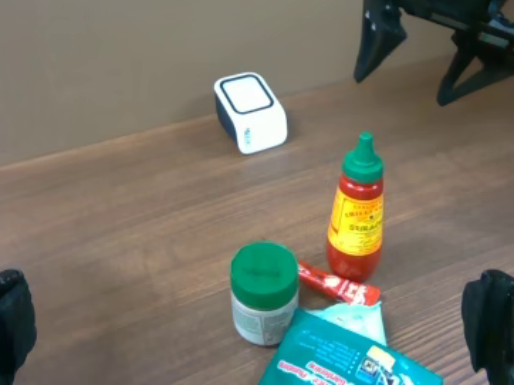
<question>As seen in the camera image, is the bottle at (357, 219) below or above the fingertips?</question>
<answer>above</answer>
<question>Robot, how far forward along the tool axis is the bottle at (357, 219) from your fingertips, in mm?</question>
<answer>around 313 millimetres</answer>
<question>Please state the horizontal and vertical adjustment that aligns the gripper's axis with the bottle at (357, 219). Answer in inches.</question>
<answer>4.1 inches to the right / 8.5 inches down</answer>
